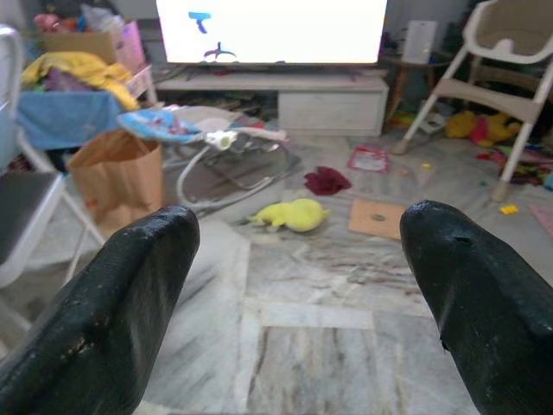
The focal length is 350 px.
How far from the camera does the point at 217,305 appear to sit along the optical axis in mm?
1048

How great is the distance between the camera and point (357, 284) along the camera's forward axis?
43.79 inches

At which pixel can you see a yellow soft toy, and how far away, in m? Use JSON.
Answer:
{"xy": [294, 214], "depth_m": 1.300}

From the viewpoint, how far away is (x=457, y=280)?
0.074m

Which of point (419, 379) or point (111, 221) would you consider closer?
point (419, 379)

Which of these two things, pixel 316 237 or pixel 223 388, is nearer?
pixel 223 388

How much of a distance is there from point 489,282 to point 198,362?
96.1 centimetres

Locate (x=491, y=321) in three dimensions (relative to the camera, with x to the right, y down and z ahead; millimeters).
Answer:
(38, 21, 64)

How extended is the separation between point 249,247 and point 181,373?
0.476 m

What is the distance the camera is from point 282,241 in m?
1.274

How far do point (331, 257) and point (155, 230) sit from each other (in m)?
1.166

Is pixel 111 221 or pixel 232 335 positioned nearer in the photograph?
pixel 232 335

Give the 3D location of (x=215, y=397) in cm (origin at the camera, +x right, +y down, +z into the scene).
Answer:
(-15.3, 45.6, 84.0)

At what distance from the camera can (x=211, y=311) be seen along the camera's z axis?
1.031 metres

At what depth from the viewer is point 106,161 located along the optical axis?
124.8cm

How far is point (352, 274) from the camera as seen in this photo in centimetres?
114.3

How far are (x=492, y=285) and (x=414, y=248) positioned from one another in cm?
3.0

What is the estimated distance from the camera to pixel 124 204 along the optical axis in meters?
1.214
